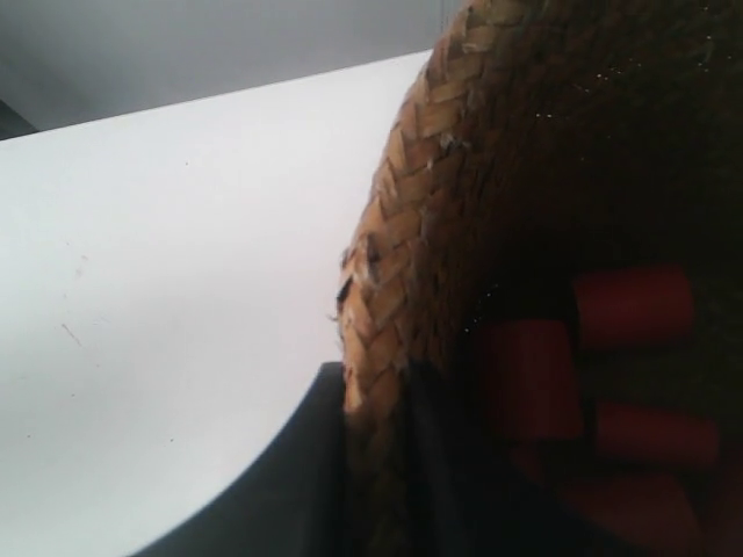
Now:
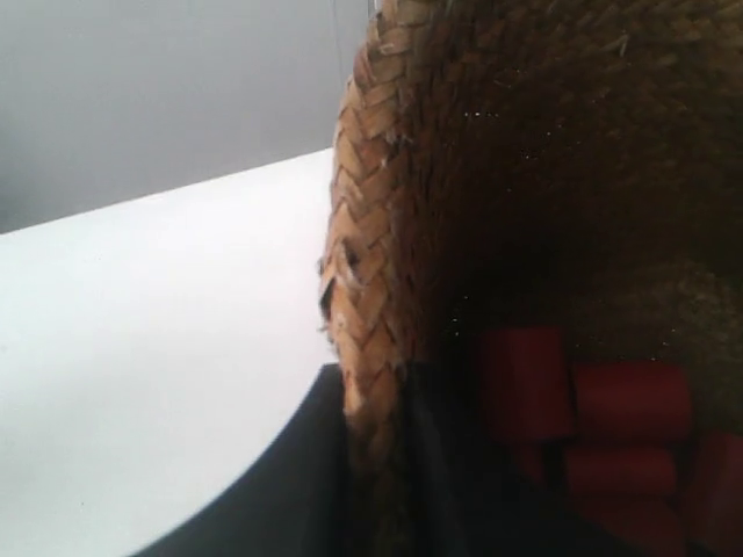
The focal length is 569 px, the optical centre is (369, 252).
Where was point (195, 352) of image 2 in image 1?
[296, 276]
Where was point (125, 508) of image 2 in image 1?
[220, 442]
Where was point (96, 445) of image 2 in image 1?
[189, 368]
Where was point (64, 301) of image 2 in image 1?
[151, 200]
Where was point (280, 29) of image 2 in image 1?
out of view
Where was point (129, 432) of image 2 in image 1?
[224, 358]
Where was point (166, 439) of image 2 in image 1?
[264, 371]
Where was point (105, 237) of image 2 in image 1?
[194, 127]
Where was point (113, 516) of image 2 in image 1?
[207, 449]
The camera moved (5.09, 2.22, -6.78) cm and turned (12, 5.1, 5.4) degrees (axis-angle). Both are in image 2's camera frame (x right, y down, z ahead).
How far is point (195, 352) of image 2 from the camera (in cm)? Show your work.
Match in image 1: (296, 276)
Lens distortion: small
With the camera's turn undone = (296, 276) rotated by (-12, -5.1, -5.4) degrees = (249, 409)
Shift in y = 409 - 352 = 57 px
Pixels from centre = 409 - 252 = 157 px
Depth = (focal length * move down - pixels from centre * move ahead) / shift = (569 * 2.22 - 157 * (-6.78)) / 57 = (1263.18 - (-1064.46)) / 57 = 2327.64 / 57 = 40.8 cm
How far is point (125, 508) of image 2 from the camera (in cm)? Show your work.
Match in image 1: (220, 442)
Lens distortion: small
With the camera's turn undone = (220, 442) rotated by (-12, -5.1, -5.4) degrees = (173, 613)
Shift in y = 613 - 508 = 105 px
Pixels from centre = 613 - 252 = 361 px
Depth = (focal length * move down - pixels from centre * move ahead) / shift = (569 * 2.22 - 361 * (-6.78)) / 105 = (1263.18 - (-2447.58)) / 105 = 3710.76 / 105 = 35.3 cm
